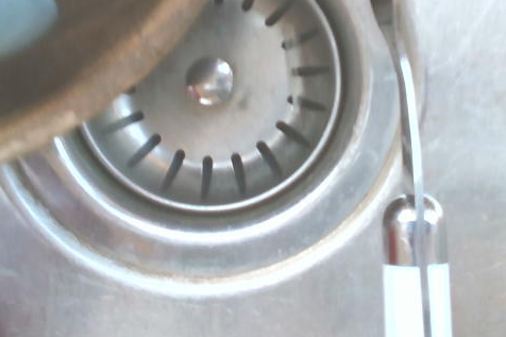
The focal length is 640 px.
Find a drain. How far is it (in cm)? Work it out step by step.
Location: (229, 121)
Endpoints: (150, 198), (318, 8)
Size in the image = √((318 - 150)² + (198 - 8)²) = 254 px
Real size ≈ 7.5 cm
Depth = focal length · real size / size in the image = 640 · 7.5 / 254 = 18.9 cm
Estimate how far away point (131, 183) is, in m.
0.190
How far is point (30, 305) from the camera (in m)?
0.181
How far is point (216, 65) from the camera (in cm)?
19.9
